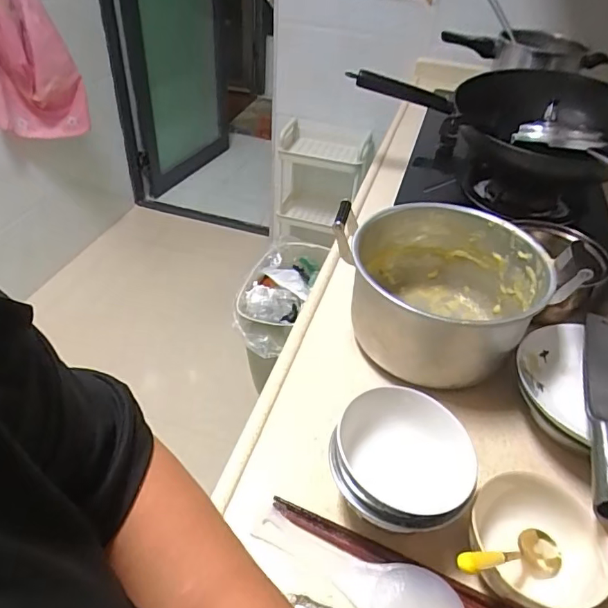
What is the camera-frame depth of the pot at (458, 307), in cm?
64.5
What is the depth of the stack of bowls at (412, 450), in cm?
47.0
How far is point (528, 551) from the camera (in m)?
0.40
